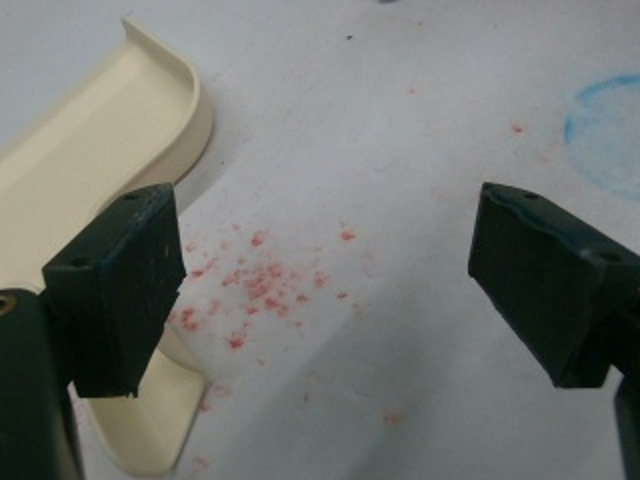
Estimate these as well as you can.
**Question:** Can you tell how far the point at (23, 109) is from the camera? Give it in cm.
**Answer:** I'd say 22.6 cm.

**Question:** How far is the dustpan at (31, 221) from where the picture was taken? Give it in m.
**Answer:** 0.185 m, roughly.

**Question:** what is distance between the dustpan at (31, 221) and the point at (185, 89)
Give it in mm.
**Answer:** 89 mm or so.

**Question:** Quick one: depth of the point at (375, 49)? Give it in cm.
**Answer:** It's about 18.3 cm away.

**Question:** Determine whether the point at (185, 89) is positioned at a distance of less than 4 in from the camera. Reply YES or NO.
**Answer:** NO

